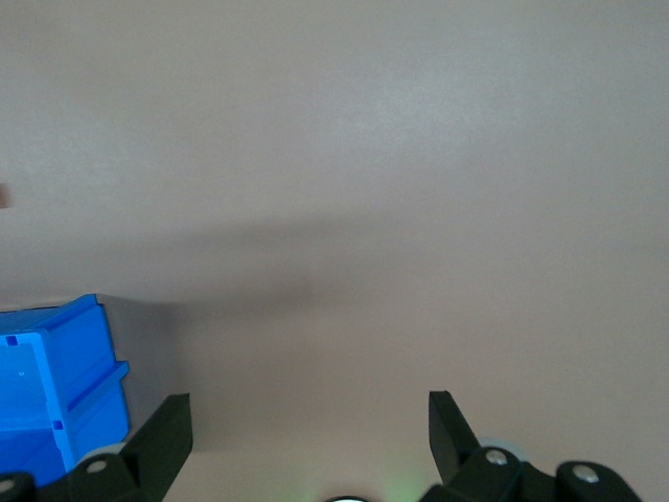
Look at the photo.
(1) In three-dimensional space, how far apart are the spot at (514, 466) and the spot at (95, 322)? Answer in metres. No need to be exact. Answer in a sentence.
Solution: The vector from the spot at (514, 466) to the spot at (95, 322) has a length of 0.64 metres.
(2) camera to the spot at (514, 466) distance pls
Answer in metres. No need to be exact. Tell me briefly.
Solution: The spot at (514, 466) sits 0.10 metres from the camera.
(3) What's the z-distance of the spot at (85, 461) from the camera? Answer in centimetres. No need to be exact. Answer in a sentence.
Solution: The estimated depth of the spot at (85, 461) from the camera is 11 centimetres.
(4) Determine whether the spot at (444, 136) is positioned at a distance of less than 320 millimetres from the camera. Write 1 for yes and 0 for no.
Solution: 0
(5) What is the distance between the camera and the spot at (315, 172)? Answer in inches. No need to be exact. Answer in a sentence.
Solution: Along the camera's viewing axis, the spot at (315, 172) is 22 inches out.
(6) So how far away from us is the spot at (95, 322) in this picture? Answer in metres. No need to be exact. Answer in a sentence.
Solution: The distance from the camera to the spot at (95, 322) is 0.60 metres.
